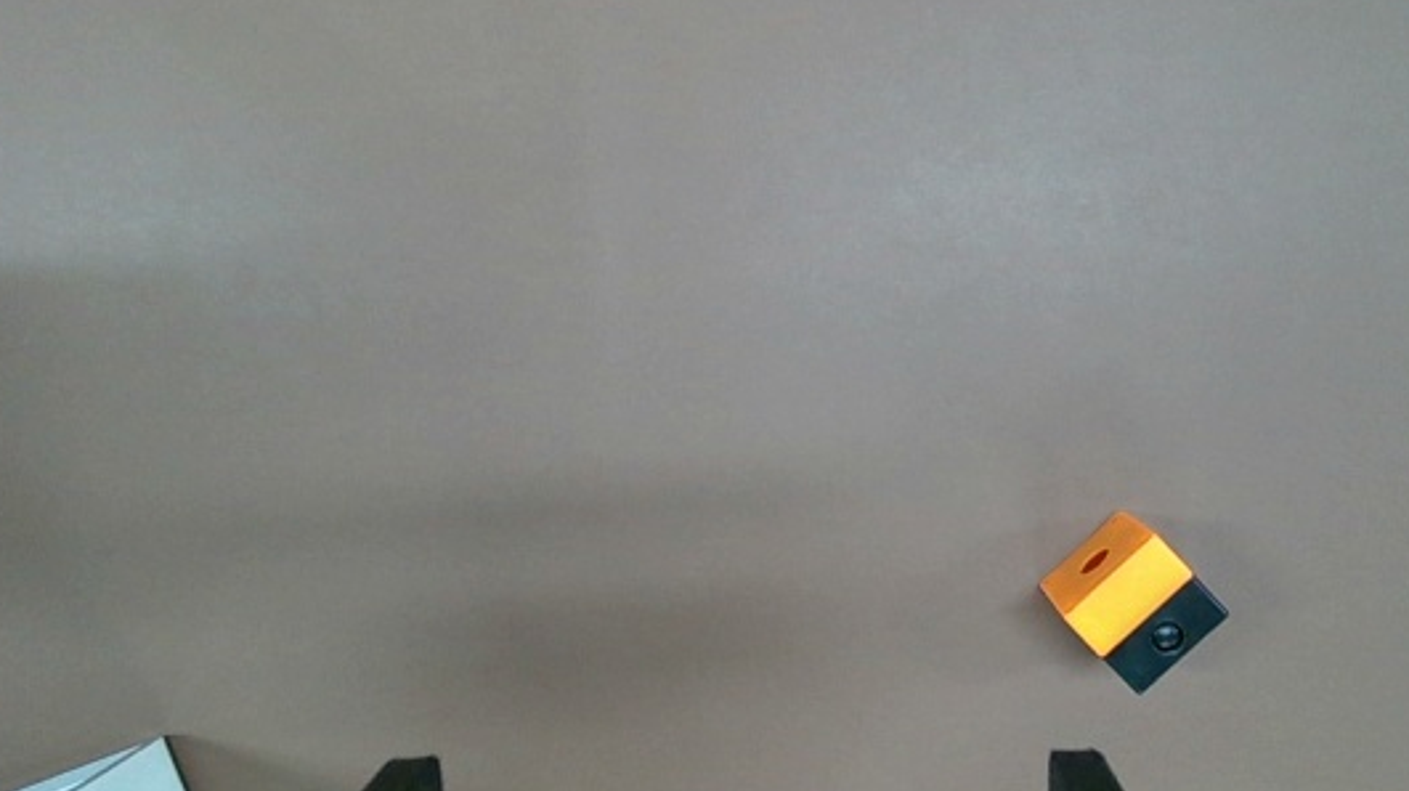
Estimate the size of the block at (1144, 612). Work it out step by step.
Physical size ≈ 8.9 cm
Endpoints: (1080, 544), (1184, 654)
Size in the image = √((1184 − 1080)² + (654 − 544)²) = 151 px
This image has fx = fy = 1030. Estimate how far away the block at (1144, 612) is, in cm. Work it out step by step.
Distance = focal length × physical size ÷ size in the image = 1030 × 8.9 ÷ 151 = 60.7 cm
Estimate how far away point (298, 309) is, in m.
0.655
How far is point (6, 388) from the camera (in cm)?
66.2
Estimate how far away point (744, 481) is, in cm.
65.9
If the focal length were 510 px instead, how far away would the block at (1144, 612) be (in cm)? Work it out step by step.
Distance = focal length × physical size ÷ size in the image = 510 × 8.9 ÷ 151 = 30.1 cm
